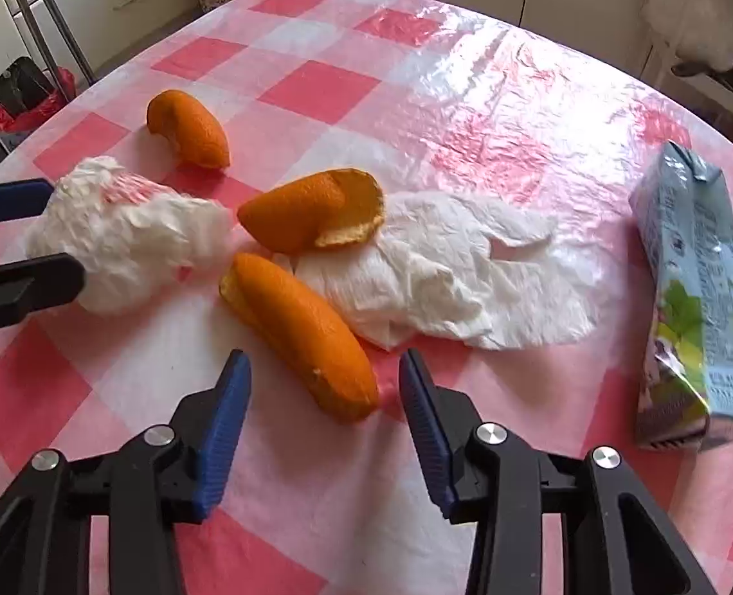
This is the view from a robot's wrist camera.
| the surface at (580, 150) z distance from camera | 175 mm |
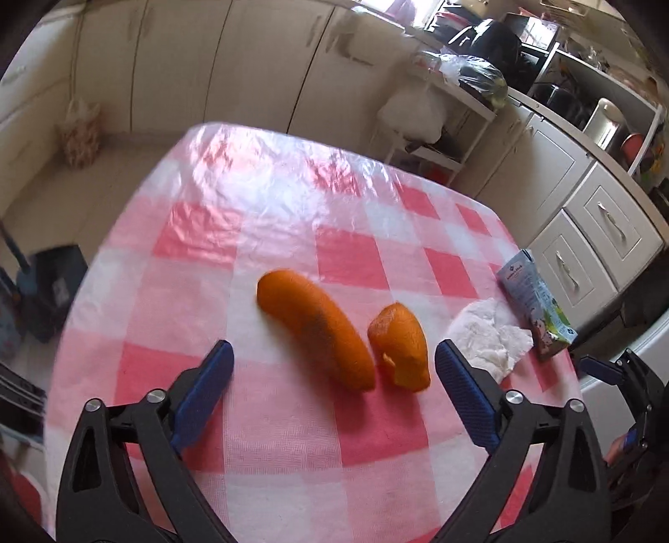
| the surface at (504, 156) z distance from camera | 775 mm |
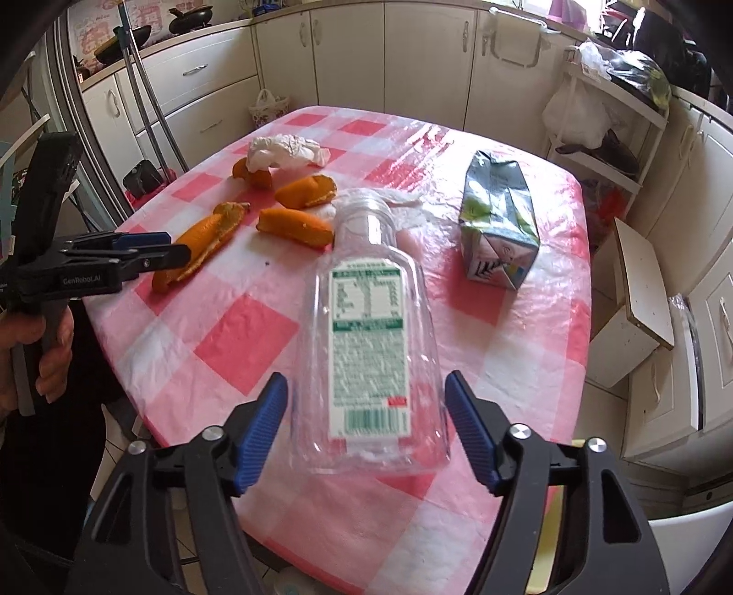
| the surface at (164, 320) z distance from camera | 163 mm |
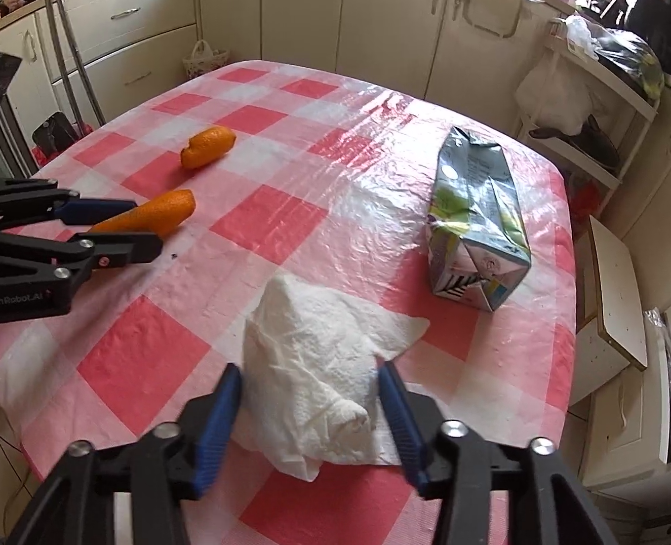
| the surface at (201, 60) z distance from camera | 937 mm |
